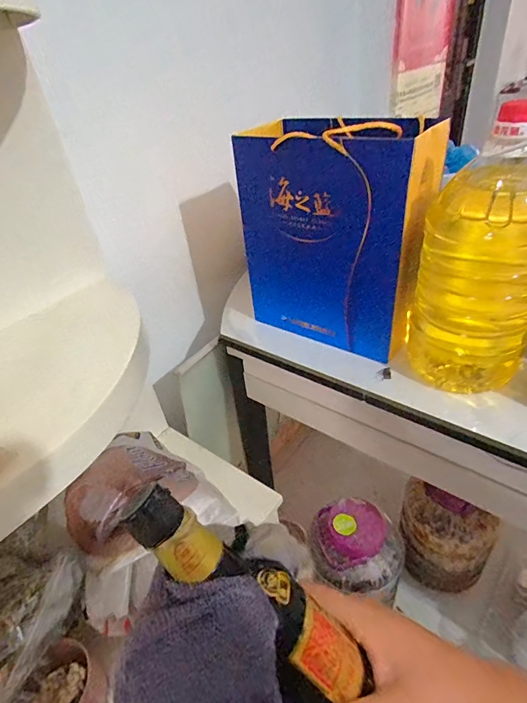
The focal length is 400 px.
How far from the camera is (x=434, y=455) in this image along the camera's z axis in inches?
24.27

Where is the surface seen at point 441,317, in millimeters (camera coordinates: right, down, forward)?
(269, -51, 608)

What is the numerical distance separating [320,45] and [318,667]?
1.374 metres

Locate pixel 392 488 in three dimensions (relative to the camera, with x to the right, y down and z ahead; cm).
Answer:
(37.1, 39.3, 115.4)

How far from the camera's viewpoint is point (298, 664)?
221mm

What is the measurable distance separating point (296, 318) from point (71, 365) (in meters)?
0.369

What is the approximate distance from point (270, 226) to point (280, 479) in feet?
3.056

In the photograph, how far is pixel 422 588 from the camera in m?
1.003

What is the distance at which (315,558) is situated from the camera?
32.82 inches

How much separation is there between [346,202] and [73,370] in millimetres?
425

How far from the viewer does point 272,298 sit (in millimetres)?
723

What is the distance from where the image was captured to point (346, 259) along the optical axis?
578mm

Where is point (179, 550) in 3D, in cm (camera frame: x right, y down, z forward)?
(-4.5, 10.7, 21.6)

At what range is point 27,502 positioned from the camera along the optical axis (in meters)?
0.380

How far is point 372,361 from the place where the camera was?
0.650 meters

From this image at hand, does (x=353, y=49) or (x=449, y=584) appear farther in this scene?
(x=353, y=49)

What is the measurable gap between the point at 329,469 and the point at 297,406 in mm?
579

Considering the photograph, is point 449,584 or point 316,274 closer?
point 316,274

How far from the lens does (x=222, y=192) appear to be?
30.76 inches

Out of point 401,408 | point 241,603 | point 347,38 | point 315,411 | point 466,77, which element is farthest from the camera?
point 466,77

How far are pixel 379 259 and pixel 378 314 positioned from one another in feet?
0.284

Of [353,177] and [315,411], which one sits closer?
[353,177]

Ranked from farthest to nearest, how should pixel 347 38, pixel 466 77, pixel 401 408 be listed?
pixel 466 77 > pixel 347 38 > pixel 401 408
